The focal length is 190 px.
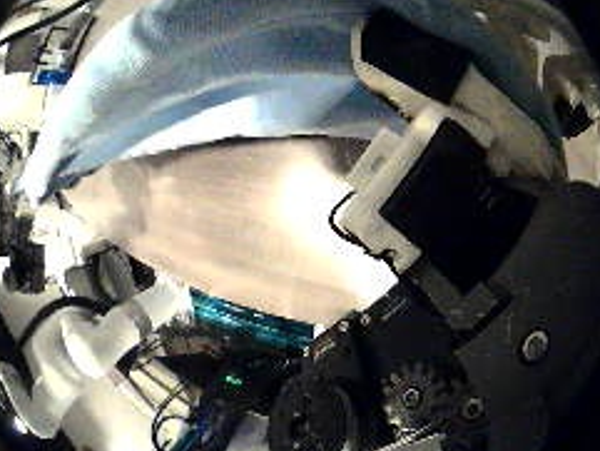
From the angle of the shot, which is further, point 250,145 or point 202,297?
point 202,297

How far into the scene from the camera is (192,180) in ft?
0.806

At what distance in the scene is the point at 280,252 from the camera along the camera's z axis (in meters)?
0.243

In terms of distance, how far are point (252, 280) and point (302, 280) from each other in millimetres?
75

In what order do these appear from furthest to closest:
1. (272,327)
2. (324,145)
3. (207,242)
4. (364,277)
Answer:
(272,327) → (207,242) → (364,277) → (324,145)

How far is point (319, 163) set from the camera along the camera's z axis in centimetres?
20.3

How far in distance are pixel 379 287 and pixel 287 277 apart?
0.121 metres

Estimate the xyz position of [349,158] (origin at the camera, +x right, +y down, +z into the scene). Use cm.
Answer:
(5.5, -7.3, 19.5)

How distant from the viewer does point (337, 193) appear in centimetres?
20.7

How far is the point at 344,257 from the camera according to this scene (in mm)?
226

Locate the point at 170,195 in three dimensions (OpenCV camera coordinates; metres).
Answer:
(-0.212, -0.047, 0.263)

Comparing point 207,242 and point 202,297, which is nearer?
point 207,242

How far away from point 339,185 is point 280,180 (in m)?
0.070

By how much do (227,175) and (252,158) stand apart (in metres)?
0.044

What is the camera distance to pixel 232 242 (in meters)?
0.257

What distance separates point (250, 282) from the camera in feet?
0.879

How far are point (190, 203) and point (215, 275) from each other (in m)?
0.122

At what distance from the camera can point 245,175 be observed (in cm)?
22.6

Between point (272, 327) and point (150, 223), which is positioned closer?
point (150, 223)

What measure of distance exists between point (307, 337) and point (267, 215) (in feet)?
0.995

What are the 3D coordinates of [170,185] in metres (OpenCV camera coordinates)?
(-0.210, -0.063, 0.258)

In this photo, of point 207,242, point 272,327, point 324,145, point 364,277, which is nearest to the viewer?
point 324,145

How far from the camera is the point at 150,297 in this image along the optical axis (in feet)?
1.172
